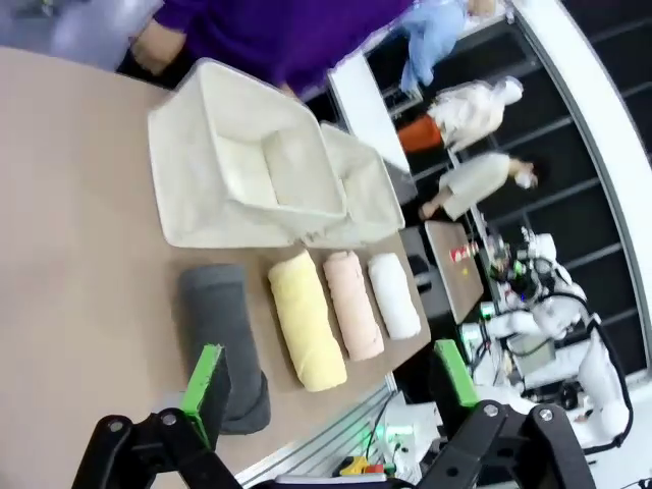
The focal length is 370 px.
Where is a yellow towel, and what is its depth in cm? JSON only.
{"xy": [306, 321], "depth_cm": 56.1}
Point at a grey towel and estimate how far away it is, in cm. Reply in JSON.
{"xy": [224, 336], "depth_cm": 40.1}
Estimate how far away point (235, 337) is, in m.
0.409
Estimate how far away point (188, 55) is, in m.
0.652
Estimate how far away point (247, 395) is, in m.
0.392
